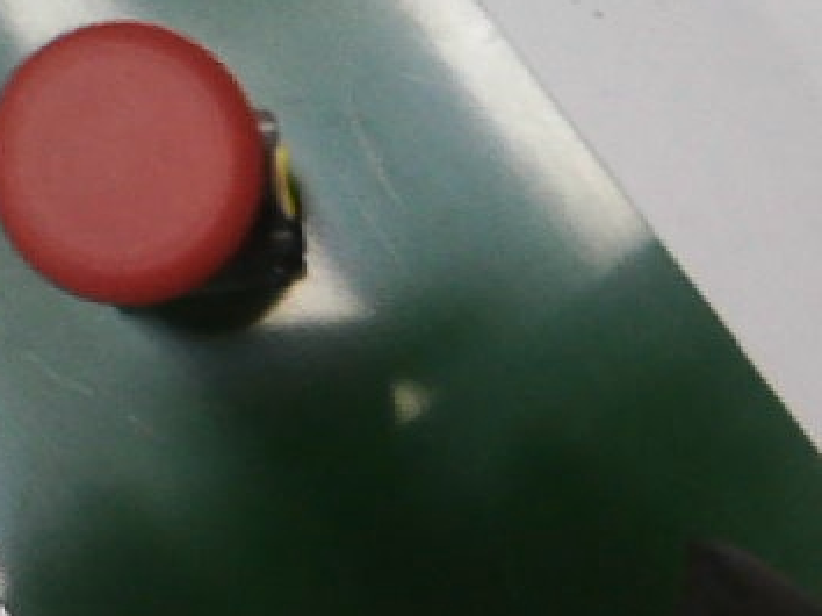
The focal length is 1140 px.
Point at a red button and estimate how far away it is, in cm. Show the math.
Pixel: (124, 135)
Opposite edges: (24, 63), (223, 262)
Size in the image = sqrt((223 - 24)^2 + (262 - 63)^2) = 281 px
Actual size: about 3.0 cm
Distance = focal length * actual size / size in the image = 1140 * 3.0 / 281 = 12.2 cm
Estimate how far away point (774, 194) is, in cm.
29.6
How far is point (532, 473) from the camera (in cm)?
22.6
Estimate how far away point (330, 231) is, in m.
0.230
